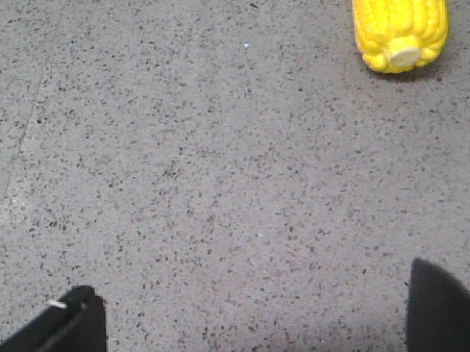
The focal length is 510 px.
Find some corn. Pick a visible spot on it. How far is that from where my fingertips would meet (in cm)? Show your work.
Where the fingertips would meet: at (263, 319), depth ≈ 11.7 cm
Corn: at (400, 14), depth ≈ 27.5 cm
Ahead = object depth - fingertip depth = 27.5 - 11.7 = 15.8 cm
Right of the fingertips ≈ 7.7 cm
Down from the fingertips ≈ -12.0 cm
Straight-line distance = sqrt(ahead^2 + right^2 + down^2) = sqrt(15.8^2 + 7.7^2 + (-12.0)^2) = 21.3 cm
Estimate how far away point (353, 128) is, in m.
0.290
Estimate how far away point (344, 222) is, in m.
0.263
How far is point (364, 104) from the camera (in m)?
0.299
